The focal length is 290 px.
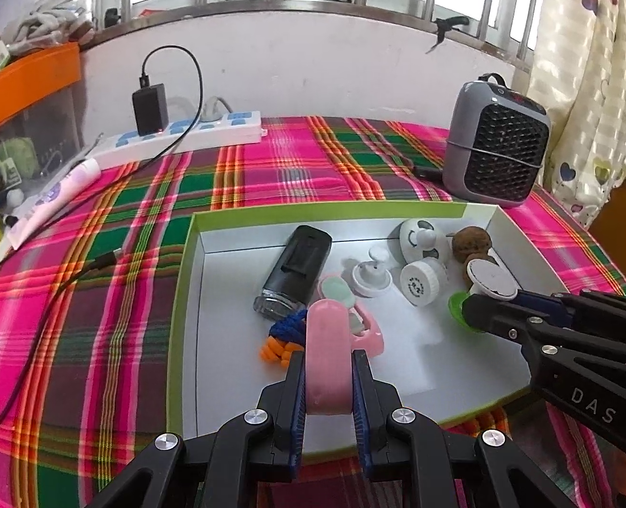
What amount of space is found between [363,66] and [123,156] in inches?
16.75

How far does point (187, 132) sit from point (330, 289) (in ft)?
0.97

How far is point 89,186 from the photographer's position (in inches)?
11.03

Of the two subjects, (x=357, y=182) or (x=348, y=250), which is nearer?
(x=348, y=250)

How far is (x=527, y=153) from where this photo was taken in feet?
0.76

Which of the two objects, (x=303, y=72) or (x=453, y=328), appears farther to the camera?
(x=303, y=72)

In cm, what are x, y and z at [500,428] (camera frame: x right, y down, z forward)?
(10.0, 9.1, 11.3)

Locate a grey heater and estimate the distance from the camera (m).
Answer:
(495,151), 0.235 m

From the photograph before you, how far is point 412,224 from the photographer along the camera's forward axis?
0.653ft

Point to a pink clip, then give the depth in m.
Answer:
[367,319], 0.142 m

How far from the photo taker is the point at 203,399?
0.12 metres

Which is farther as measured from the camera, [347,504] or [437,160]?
[437,160]

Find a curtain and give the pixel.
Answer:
[605, 80]

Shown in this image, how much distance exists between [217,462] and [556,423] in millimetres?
187

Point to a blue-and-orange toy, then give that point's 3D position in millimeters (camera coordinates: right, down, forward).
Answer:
(282,340), at (-15, 41, 137)

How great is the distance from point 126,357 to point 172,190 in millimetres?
181

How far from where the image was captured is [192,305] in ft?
0.49

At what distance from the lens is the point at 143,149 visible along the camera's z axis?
318 mm

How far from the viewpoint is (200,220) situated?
7.04 inches

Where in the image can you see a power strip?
[219, 134]

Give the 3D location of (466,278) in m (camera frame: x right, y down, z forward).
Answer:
(0.110, 0.016, 0.191)

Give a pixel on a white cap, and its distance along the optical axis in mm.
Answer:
(419, 283), 163 mm

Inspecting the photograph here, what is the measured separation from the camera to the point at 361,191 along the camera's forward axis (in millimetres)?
273
